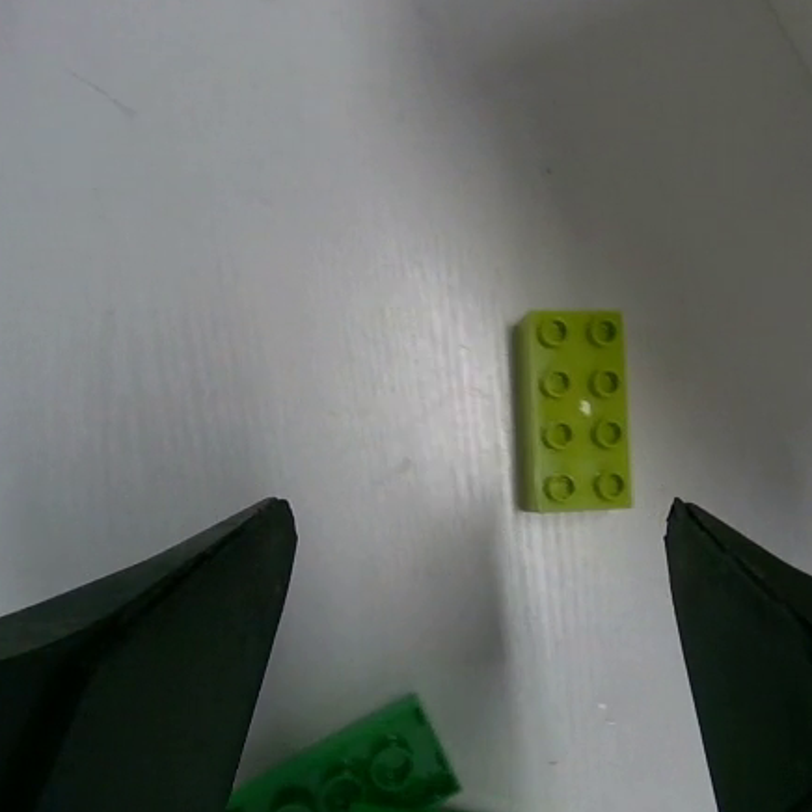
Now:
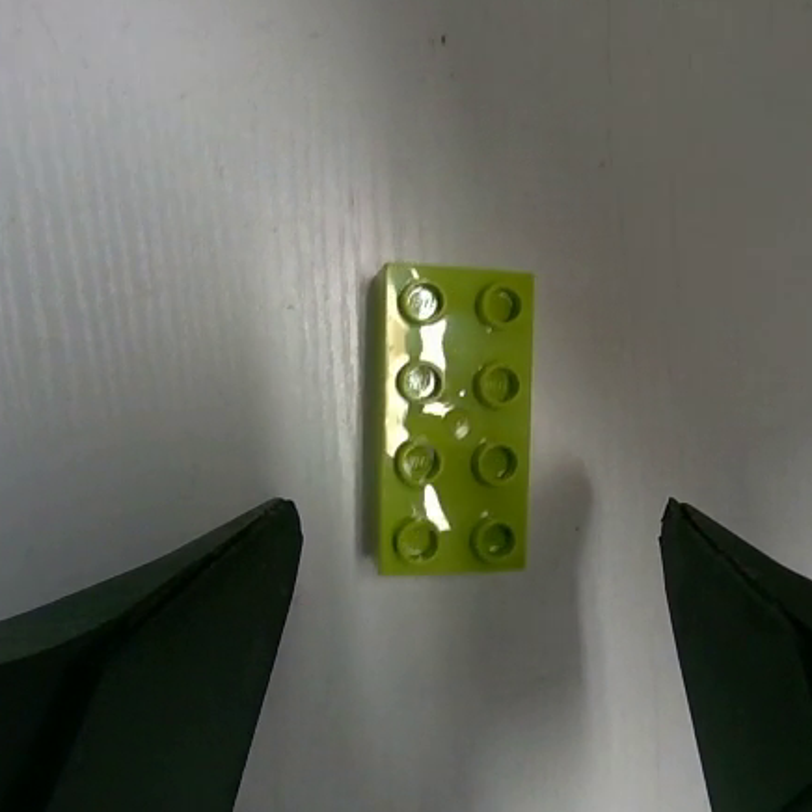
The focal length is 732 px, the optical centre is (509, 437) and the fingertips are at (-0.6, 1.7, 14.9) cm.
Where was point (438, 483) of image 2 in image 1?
[571, 447]
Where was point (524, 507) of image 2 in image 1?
[628, 463]
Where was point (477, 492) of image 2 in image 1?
[597, 453]
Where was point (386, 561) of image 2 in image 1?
[541, 500]
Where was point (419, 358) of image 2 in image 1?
[553, 368]
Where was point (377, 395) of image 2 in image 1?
[526, 394]
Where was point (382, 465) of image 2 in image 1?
[534, 438]
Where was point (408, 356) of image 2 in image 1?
[546, 367]
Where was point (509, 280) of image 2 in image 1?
[607, 316]
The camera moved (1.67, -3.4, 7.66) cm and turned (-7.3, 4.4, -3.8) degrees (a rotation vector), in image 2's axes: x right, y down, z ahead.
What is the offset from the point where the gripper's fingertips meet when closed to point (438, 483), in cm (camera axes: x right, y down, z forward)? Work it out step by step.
In image 1: (571, 447)
Lens distortion: small
Corrected for the turn = (571, 447) rotated by (7.3, -4.4, 3.8) degrees = (517, 356)
Disparity in y = 356 - 483 = -127 px
Pixels from centre = 356 - 437 = -81 px
Depth = (focal length * move down - pixels from centre * move ahead) / disparity = (732 * (-3.4) - (-81) * 7.66) / (-127) = (-2488.8 - (-620.46)) / (-127) = -1868.34 / (-127) = 14.7 cm
Right of the camera = (x - centre x) * depth / focal length = (438 - 509) * 14.7 / 732 = -1.4 cm
Down from the camera = (y - centre y) * depth / focal length = (483 - 437) * 14.7 / 732 = 0.9 cm
From the fingertips = (right, down, depth) - fingertips = (-1.4, 0.9, 14.7) - (-0.6, 1.7, 14.9) = (-0.8, -0.8, -0.2) cm
Between the fingers? yes
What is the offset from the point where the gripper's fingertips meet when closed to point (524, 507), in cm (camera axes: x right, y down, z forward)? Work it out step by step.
In image 1: (628, 463)
Lens distortion: small
Corrected for the turn = (628, 463) rotated by (7.3, -4.4, 3.8) degrees = (572, 376)
Disparity in y = 376 - 507 = -131 px
Pixels from centre = 376 - 437 = -61 px
Depth = (focal length * move down - pixels from centre * move ahead) / disparity = (732 * (-3.4) - (-61) * 7.66) / (-131) = (-2488.8 - (-467.26)) / (-131) = -2021.54 / (-131) = 15.4 cm
Right of the camera = (x - centre x) * depth / focal length = (524 - 509) * 15.4 / 732 = 0.3 cm
Down from the camera = (y - centre y) * depth / focal length = (507 - 437) * 15.4 / 732 = 1.5 cm
From the fingertips = (right, down, depth) - fingertips = (0.3, 1.5, 15.4) - (-0.6, 1.7, 14.9) = (0.9, -0.2, 0.5) cm
Between the fingers? yes
